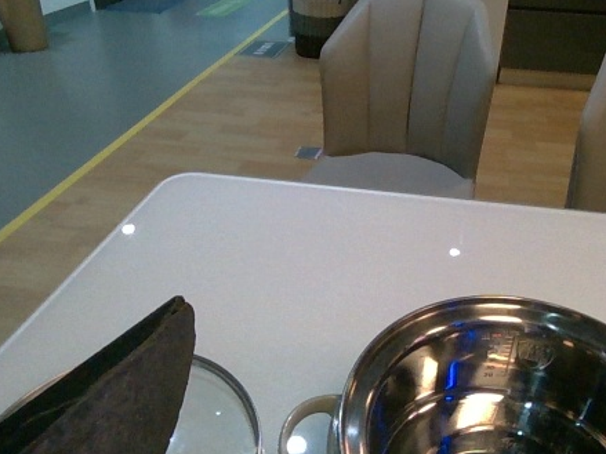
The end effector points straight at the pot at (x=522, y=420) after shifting 0.111 m to the right and 0.287 m down.
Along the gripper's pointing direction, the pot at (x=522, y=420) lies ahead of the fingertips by 0.207 m.
